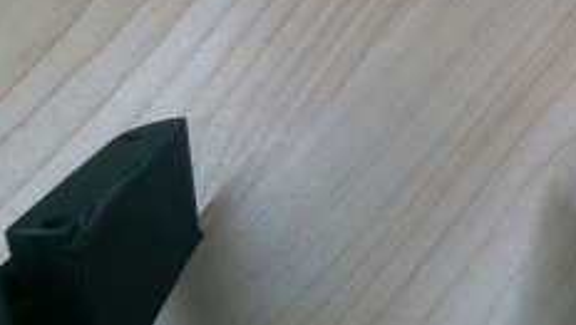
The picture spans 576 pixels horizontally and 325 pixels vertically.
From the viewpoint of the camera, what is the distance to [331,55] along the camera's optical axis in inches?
4.74

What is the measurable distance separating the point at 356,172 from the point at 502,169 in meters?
0.030

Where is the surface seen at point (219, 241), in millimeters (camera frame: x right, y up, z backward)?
(-12, -15, -106)

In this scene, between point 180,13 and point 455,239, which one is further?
point 180,13

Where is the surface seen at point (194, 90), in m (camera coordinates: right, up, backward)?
(-0.020, 0.016, -0.120)

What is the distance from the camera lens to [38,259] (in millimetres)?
65

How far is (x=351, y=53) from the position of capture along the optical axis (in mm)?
120

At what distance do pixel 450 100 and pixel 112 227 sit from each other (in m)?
0.074

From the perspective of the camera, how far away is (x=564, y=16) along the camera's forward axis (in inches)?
4.65

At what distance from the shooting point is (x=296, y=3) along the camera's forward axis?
5.01 inches

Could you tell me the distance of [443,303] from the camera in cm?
9.6

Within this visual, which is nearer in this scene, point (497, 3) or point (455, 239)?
point (455, 239)

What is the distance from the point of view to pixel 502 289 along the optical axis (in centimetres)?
9.5

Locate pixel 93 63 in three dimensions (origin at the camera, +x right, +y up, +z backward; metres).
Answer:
(-0.043, 0.022, -0.126)

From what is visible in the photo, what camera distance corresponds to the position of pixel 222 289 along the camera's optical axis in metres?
0.102

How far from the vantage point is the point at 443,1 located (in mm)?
123

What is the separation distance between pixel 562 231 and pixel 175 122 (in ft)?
0.242

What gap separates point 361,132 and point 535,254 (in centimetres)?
4.2

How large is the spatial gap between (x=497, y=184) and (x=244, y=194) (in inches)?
1.99

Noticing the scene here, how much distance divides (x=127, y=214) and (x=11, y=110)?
0.065m

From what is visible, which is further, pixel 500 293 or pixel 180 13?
pixel 180 13
